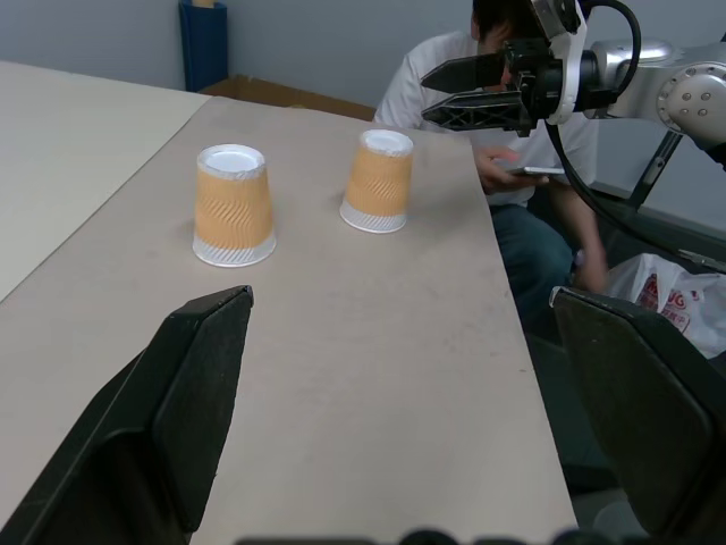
Camera-to-spot at x=161, y=149 range? Round it. -> about 53 cm
Quick one: the spot at x=1, y=410 or the spot at x=380, y=293, which is farther out from the camera? -> the spot at x=380, y=293
Work out how far the spot at x=700, y=450 is from the camera's viewpoint. Round it. -> about 6 cm
